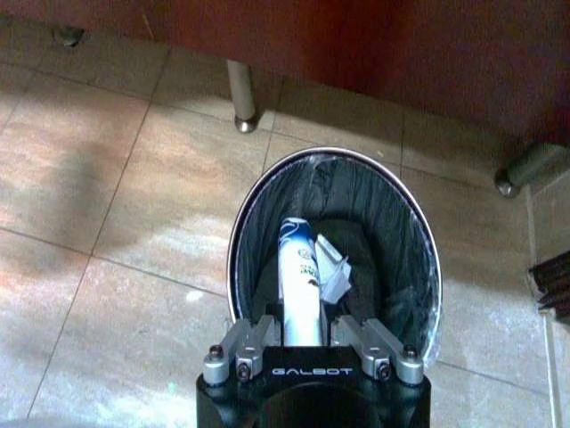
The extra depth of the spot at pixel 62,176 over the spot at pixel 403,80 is 20.7 centimetres.
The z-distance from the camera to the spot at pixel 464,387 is 52.5 centimetres.
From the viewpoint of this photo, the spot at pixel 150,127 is 68.8 centimetres away.
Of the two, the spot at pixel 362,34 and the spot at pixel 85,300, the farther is the spot at pixel 85,300.
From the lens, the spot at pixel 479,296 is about 57.5 centimetres away.
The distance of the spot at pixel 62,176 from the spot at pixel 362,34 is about 66.6 centimetres.
